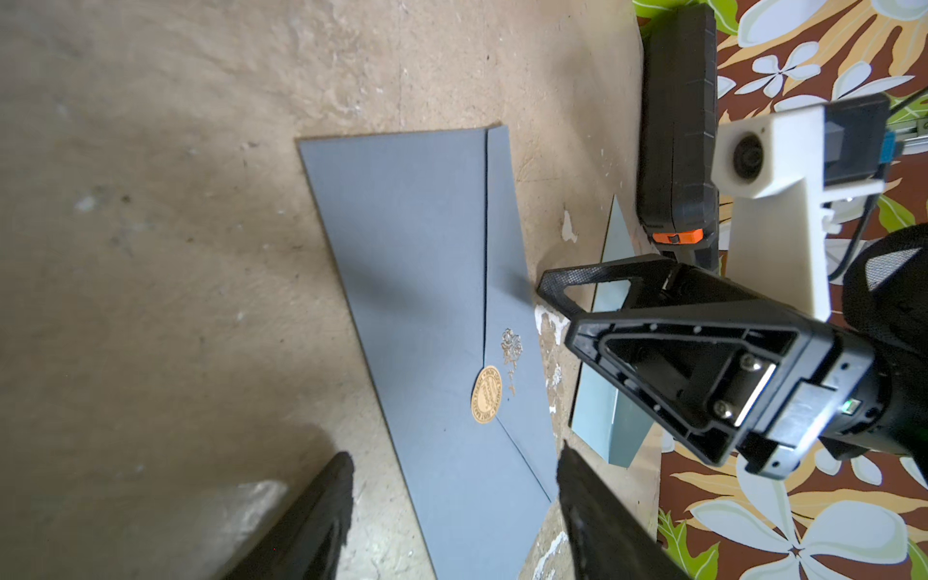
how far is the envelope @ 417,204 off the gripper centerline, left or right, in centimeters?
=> left by 1.6 cm
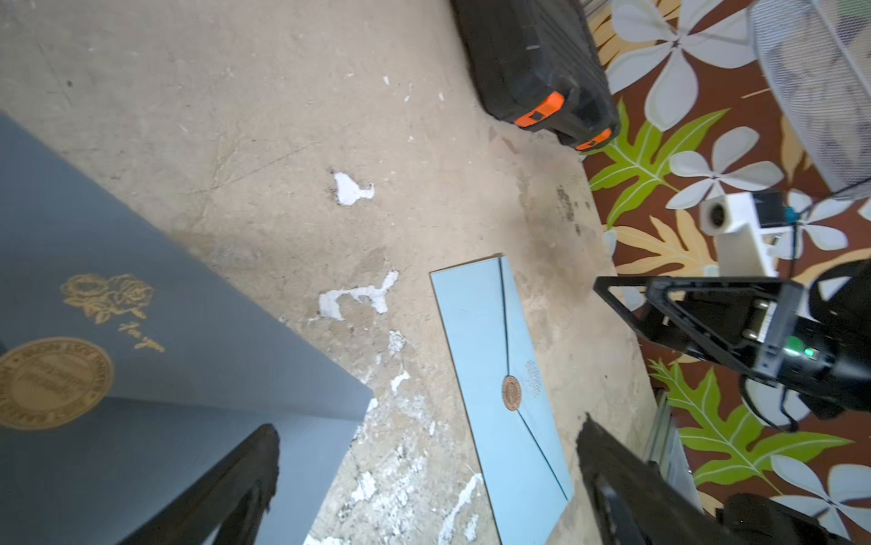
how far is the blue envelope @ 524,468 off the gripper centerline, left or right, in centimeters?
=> right by 7.7 cm
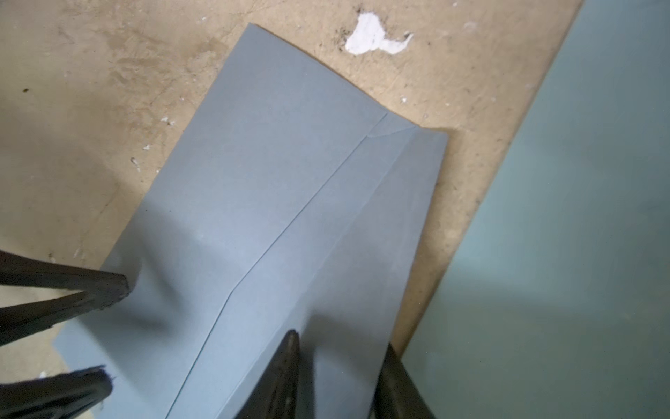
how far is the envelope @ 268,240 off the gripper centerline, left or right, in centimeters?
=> left by 3.2 cm
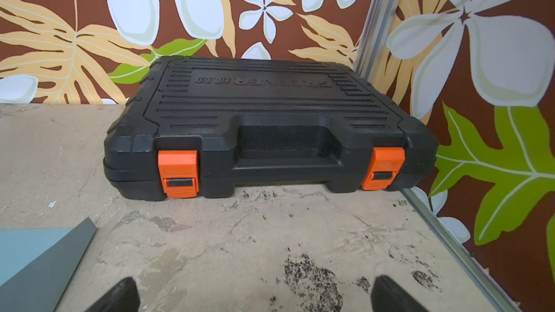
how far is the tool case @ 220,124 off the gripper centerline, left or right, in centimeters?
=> left by 3.7 cm
